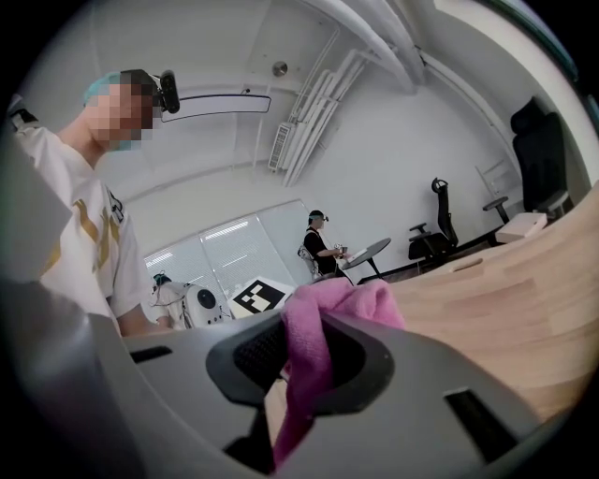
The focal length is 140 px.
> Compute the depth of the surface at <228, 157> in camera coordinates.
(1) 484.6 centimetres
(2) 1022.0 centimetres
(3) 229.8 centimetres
3
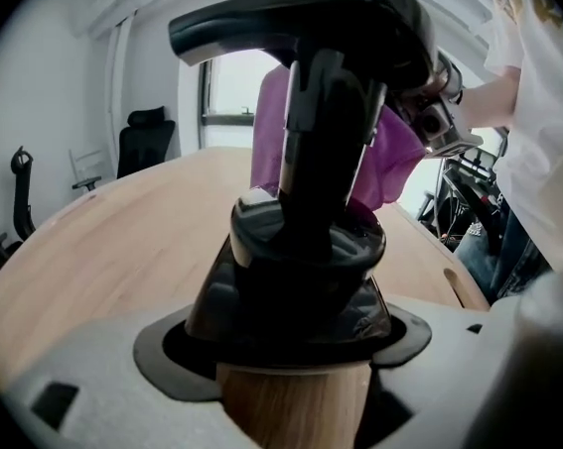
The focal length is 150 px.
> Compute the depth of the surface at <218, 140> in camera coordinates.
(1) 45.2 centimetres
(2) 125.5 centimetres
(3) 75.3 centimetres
2
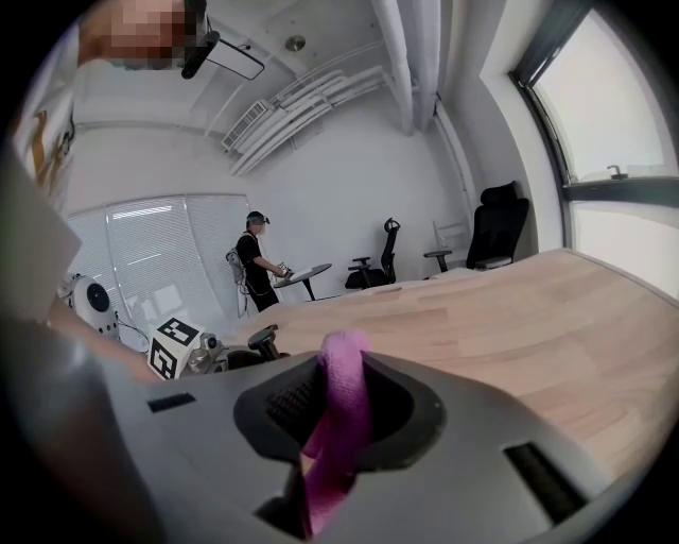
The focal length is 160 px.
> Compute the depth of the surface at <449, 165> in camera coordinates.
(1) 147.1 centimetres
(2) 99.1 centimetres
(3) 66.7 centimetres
1
